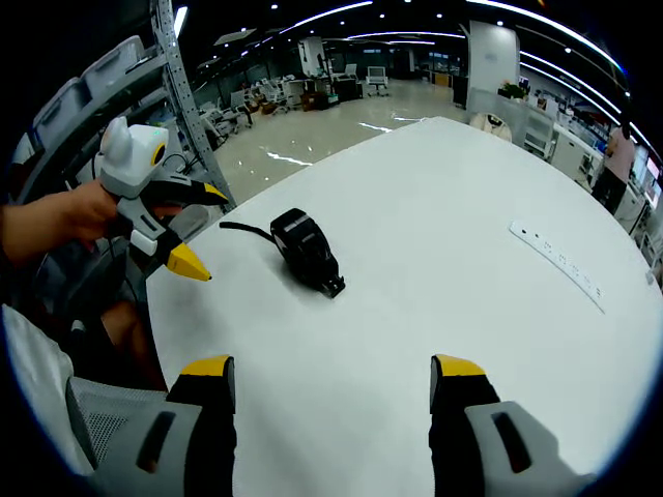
### Which one is less deep in the scene, pixel x=511, y=313 or pixel x=166, y=315? Reply in plain English.
Pixel x=511, y=313.

### Which is closer: pixel x=388, y=134, pixel x=498, y=276? Reply in plain English.
That would be pixel x=498, y=276.

### Camera-to-pixel x=178, y=334 range? Reply in plain English.
It's 25.2 cm away.

### For my depth test, please say which of pixel x=323, y=349 and pixel x=278, y=120 is the farther object. Reply in plain English.
Pixel x=278, y=120, I'd say.

### Pixel x=178, y=334 from pixel x=498, y=276, distance? Reply in plain English.
Estimated: 47.8 cm.

